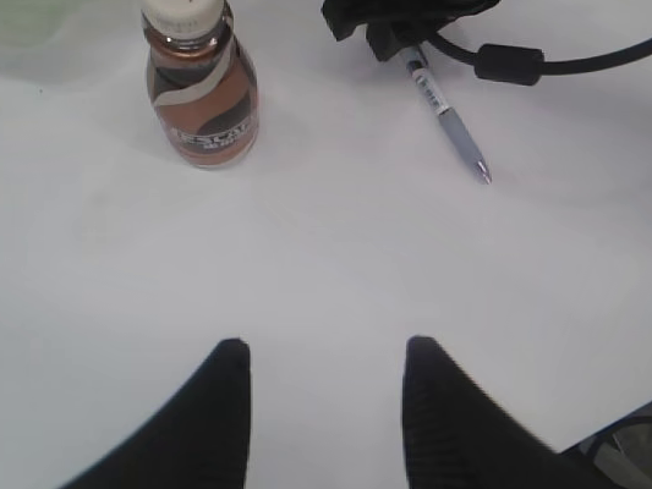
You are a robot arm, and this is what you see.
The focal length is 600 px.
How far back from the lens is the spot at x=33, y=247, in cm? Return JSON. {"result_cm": 36.6}
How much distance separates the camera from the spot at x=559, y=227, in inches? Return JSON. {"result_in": 15.8}
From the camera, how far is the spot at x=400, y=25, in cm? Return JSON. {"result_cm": 33.9}
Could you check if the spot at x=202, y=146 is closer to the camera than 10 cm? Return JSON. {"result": false}
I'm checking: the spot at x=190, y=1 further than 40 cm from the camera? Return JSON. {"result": false}
